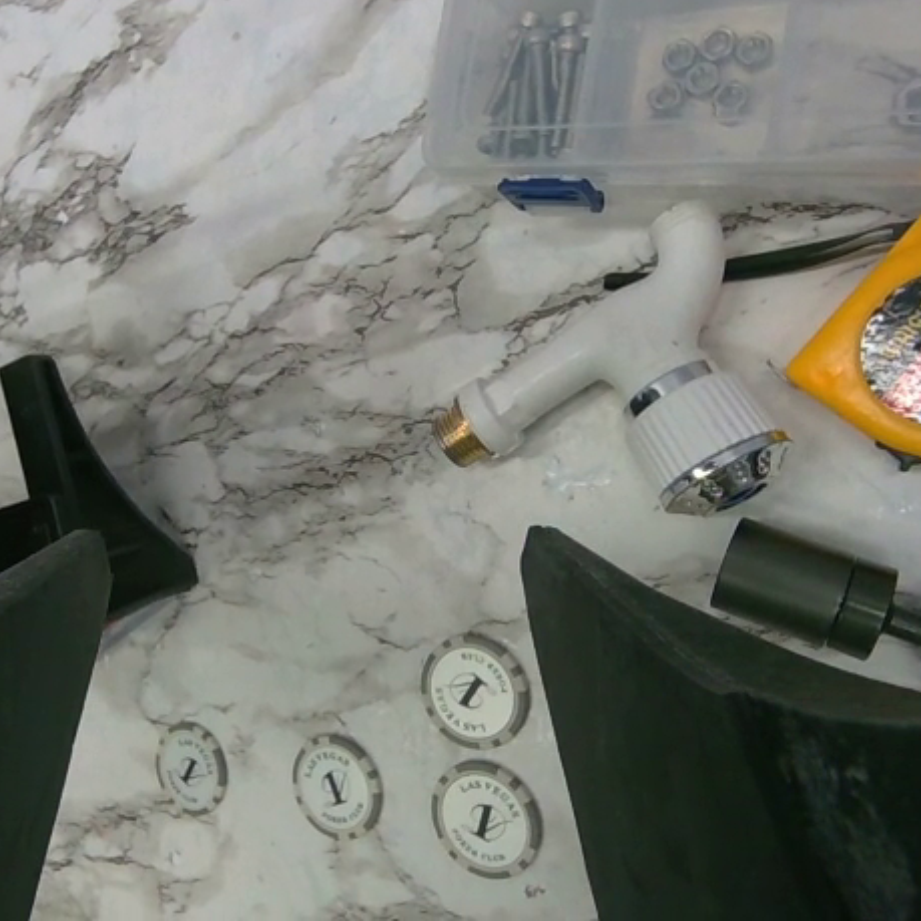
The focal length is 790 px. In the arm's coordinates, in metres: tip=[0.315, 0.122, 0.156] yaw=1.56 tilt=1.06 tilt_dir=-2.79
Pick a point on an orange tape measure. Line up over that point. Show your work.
Orange tape measure: at (895, 360)
Where the gripper would land: (550, 528)
Error right in the image ≈ 0.100 m
Error up in the image ≈ 0.045 m
Image right, in the arm's axes = (cos(yaw), sin(yaw)) = (cos(1.56), sin(1.56)) = (0.011, 1.000)
Image up, in the arm's axes = (-sin(yaw), cos(yaw)) = (-1.000, 0.011)
Move = error right × image right + error up × image up = 0.100 × (0.011, 1.000) + 0.045 × (-1.000, 0.011) = (-0.044, 0.100) m
Target = tip + move = (0.315, 0.122) + (-0.044, 0.100) = (0.271, 0.222) m
Length of the move = √((-0.044)² + 0.100²) = 0.109 m
Lined up to begin with (within 0.02 m)? 0.109 ≥ 0.02, so no
